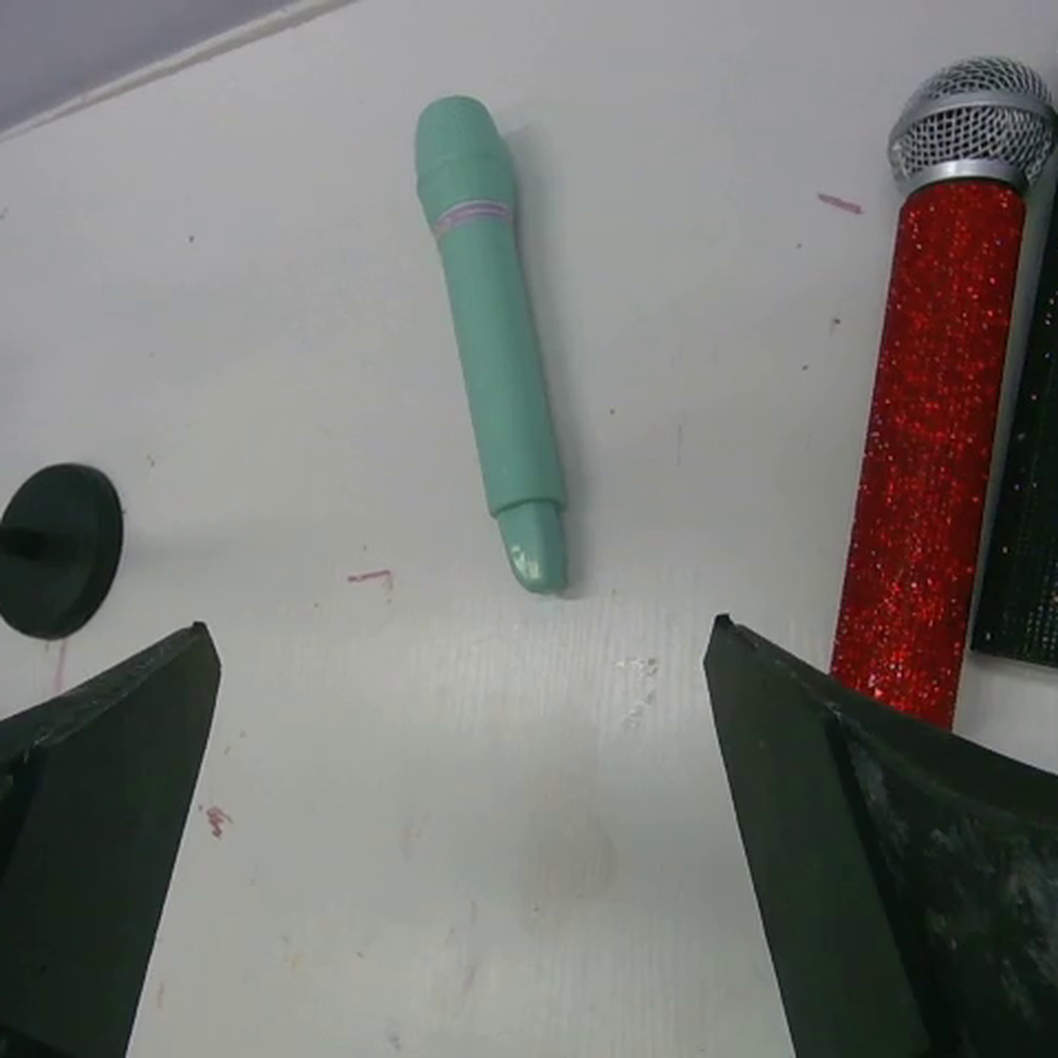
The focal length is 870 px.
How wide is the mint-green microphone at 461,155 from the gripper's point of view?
~1.3 in
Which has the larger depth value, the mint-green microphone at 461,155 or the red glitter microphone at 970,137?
The mint-green microphone
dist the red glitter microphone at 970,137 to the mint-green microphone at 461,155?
~8.1 in
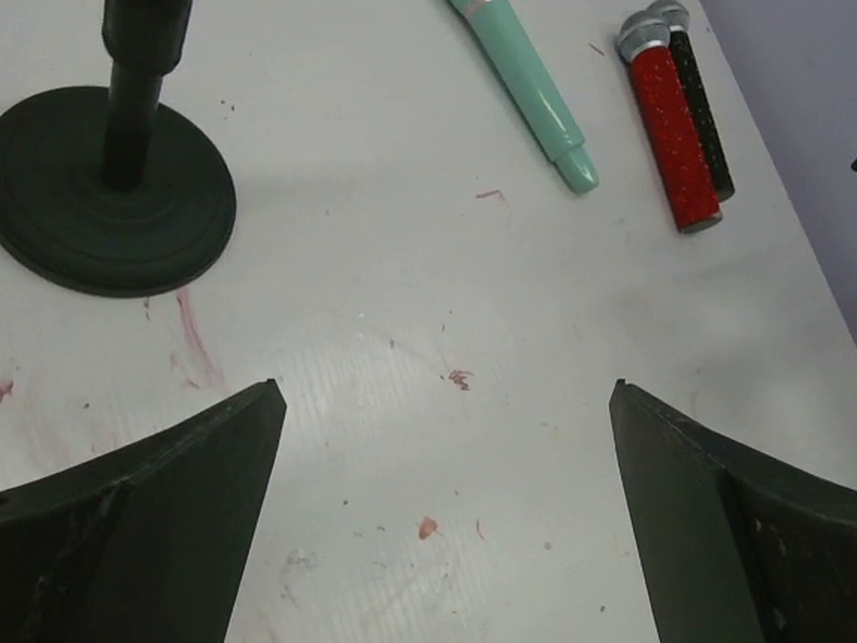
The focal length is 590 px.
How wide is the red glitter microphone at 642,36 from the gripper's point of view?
~1.7 in
